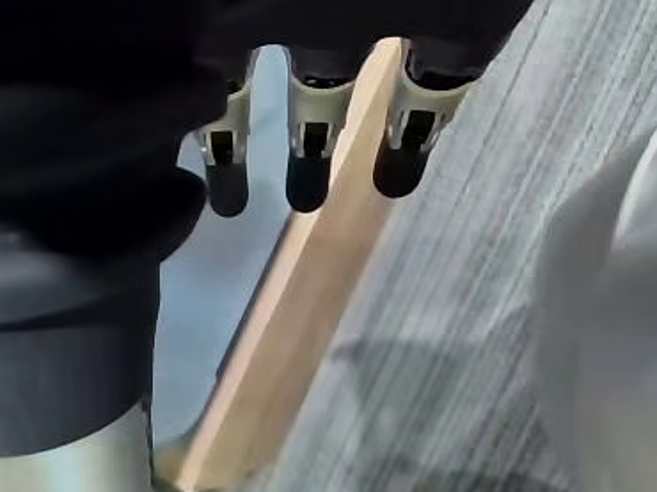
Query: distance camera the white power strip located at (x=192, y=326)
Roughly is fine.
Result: Not in this picture
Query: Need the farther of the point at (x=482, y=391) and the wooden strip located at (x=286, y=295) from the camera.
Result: The point at (x=482, y=391)
